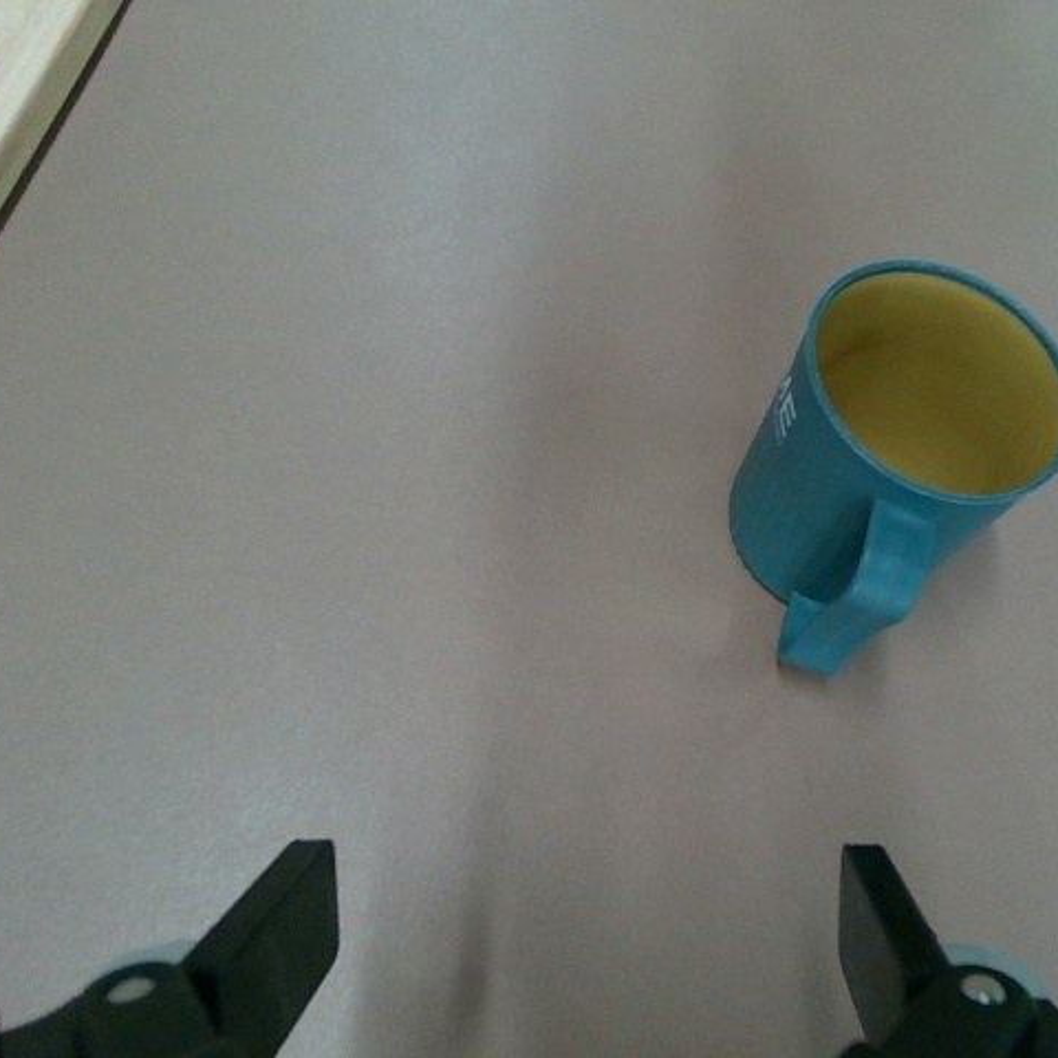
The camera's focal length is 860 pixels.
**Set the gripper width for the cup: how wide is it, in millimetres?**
69

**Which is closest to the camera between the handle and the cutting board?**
handle

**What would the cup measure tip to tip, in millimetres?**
115

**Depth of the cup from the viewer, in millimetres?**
288

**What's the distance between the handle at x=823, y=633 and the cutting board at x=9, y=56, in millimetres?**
374

